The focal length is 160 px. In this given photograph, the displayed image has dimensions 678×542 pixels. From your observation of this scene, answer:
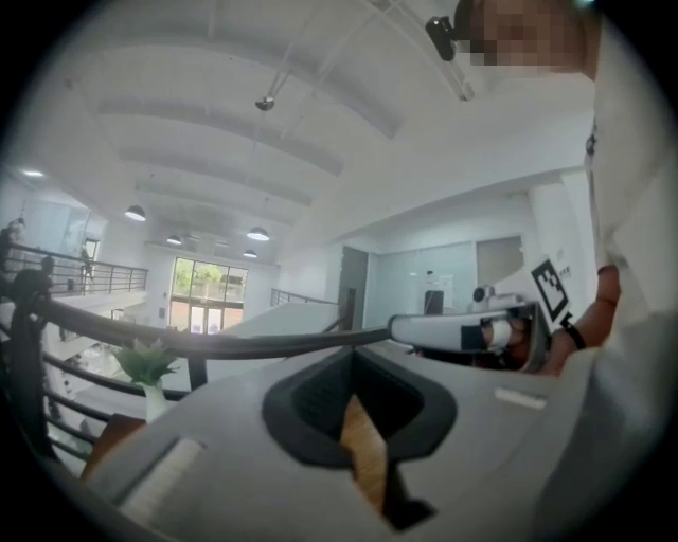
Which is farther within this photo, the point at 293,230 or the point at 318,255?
the point at 293,230

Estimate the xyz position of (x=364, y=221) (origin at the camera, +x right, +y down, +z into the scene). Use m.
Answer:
(0.265, -0.728, 2.386)

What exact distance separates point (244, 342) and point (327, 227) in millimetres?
3092

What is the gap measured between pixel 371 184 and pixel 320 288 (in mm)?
2529

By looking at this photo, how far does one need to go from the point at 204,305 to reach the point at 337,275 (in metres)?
6.345

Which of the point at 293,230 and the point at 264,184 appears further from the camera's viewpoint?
the point at 293,230

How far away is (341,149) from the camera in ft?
8.897

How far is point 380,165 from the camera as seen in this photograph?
2.294 meters

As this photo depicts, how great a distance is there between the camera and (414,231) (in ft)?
12.719

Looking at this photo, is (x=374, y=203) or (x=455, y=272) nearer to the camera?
(x=374, y=203)

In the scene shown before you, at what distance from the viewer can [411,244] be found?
12.910ft

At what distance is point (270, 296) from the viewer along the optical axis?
7.094m

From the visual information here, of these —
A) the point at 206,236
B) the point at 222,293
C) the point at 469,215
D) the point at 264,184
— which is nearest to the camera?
the point at 469,215

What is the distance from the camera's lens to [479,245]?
271.9 cm

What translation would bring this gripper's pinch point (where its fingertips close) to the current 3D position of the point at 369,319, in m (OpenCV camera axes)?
(0.622, 1.414, 4.436)

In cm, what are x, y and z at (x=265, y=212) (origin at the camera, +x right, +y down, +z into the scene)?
(-281.2, -195.3, 495.3)

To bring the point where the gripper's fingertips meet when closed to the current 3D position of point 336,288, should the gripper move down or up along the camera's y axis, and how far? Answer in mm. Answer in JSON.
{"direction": "down", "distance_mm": 414}

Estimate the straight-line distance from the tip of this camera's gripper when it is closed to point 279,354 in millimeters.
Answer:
591

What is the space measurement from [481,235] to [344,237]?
2.795m

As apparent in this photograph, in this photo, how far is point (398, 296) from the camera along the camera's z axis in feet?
13.221

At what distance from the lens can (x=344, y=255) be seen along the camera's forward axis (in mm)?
4092

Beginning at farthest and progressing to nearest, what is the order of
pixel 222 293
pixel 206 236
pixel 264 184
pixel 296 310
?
1. pixel 222 293
2. pixel 206 236
3. pixel 264 184
4. pixel 296 310

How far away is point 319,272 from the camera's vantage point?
394.7 centimetres

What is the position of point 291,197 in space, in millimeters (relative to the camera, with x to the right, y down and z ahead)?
(-1567, -2023, 4143)

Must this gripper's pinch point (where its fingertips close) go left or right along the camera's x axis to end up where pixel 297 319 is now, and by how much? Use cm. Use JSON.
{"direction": "left", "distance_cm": 72.3}

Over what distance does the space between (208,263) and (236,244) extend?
1743 millimetres

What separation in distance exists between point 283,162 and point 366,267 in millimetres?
3365
